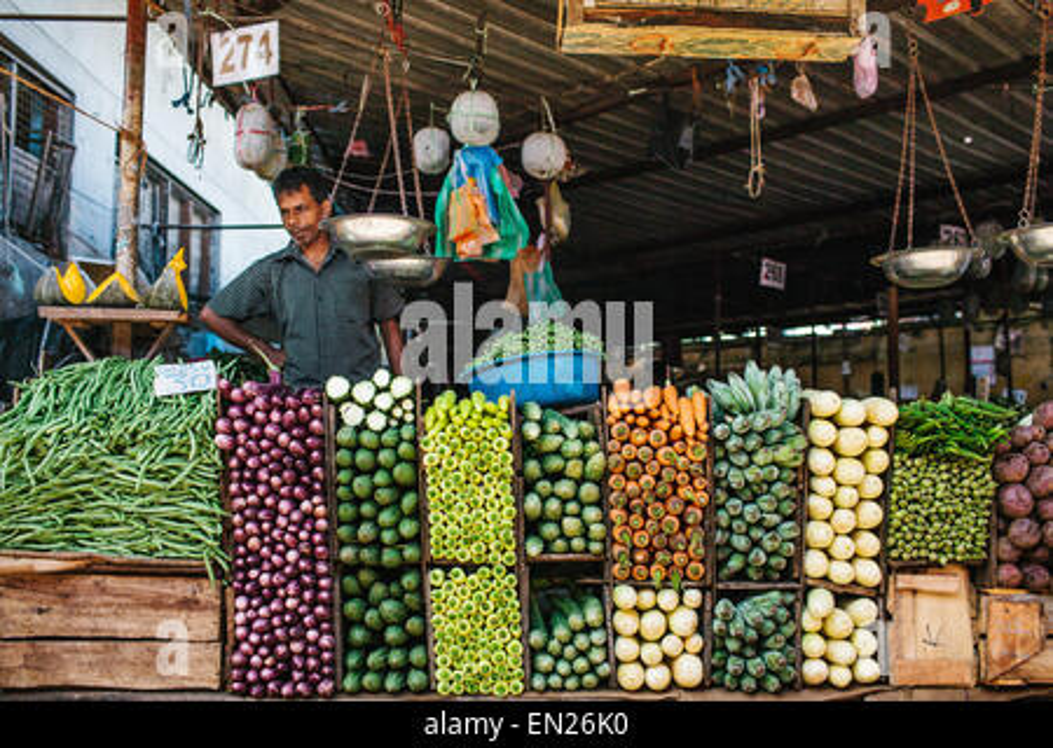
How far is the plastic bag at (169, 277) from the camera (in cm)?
351.2
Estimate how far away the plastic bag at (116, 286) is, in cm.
344.9
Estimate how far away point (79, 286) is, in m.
3.398
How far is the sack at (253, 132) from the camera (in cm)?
434.0
